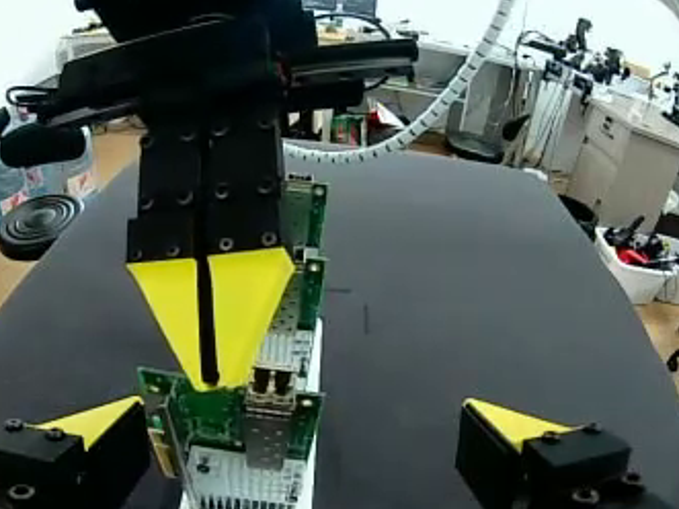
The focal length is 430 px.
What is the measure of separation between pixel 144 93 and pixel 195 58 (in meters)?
0.022

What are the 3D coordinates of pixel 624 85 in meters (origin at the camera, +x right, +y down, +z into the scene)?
(1.612, -0.919, 1.888)

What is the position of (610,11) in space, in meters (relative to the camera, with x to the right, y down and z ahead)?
(2.044, -1.752, 2.345)

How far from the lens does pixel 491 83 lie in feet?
8.583

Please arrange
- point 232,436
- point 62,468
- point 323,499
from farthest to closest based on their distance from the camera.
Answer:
1. point 323,499
2. point 232,436
3. point 62,468

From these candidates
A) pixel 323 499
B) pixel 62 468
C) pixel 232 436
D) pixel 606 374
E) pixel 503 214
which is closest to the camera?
pixel 62 468

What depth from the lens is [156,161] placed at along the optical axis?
0.413ft

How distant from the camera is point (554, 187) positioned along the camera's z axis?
8.115 ft

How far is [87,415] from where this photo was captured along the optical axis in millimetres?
82

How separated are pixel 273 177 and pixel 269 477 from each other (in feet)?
0.410

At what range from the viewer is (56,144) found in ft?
3.793

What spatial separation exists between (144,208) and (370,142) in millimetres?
2411

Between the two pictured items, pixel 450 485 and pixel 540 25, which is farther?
pixel 540 25

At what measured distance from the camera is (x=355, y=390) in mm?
321

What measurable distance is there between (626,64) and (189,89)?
2.453 meters

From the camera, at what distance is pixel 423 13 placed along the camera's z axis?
8.517ft

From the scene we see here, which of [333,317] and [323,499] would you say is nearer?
[323,499]

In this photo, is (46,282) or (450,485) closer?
(450,485)

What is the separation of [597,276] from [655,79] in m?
2.734

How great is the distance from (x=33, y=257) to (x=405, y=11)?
2.667 meters

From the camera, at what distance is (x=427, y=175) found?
652 mm

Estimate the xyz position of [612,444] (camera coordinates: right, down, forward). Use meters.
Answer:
(0.055, 0.037, 0.067)

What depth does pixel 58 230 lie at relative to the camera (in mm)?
1041
